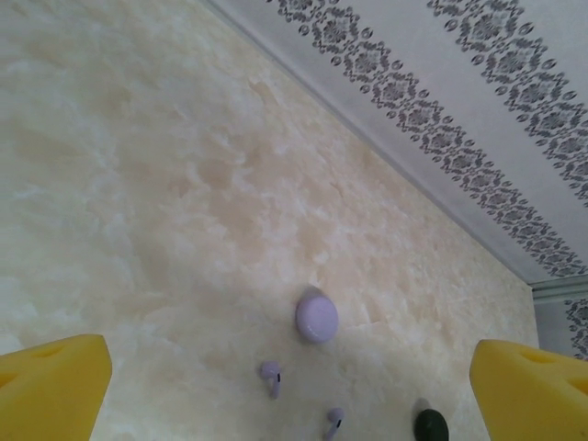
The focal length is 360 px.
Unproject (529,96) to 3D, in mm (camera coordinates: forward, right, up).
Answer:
(476, 322, 169)

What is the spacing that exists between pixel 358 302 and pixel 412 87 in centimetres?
30.6

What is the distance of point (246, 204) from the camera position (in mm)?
381

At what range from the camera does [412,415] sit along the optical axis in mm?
439

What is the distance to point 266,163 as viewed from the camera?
41.5cm

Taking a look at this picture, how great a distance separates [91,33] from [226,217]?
0.209 meters

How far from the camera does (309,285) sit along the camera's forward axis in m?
0.400

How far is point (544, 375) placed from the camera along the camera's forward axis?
0.068 meters

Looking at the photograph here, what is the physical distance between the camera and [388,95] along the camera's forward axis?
1.709 feet

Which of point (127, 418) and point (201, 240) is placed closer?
point (127, 418)

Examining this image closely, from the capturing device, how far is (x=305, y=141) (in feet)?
1.541

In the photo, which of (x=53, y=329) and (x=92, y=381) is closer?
(x=92, y=381)

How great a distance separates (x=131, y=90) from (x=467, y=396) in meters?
0.587

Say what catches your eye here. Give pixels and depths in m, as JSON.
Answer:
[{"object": "black case", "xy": [430, 426], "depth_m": 0.426}, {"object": "lilac earbud", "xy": [271, 377], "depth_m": 0.328}, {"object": "closed round lilac case", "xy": [317, 315], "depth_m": 0.368}]

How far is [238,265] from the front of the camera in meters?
0.352

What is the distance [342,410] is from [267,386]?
92 mm

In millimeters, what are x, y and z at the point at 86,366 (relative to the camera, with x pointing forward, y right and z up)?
(84, -47, -34)

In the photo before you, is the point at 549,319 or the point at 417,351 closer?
the point at 417,351
